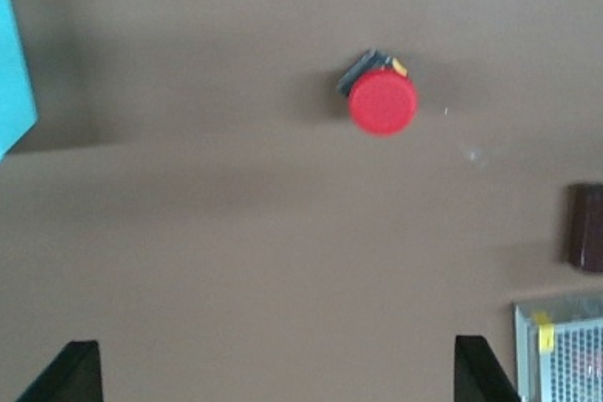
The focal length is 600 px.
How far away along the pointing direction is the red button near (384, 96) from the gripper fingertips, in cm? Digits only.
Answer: 17.6
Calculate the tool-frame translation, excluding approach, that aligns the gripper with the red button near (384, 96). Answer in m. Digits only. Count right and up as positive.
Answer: 0.046, 0.063
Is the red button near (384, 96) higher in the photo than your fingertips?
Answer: yes
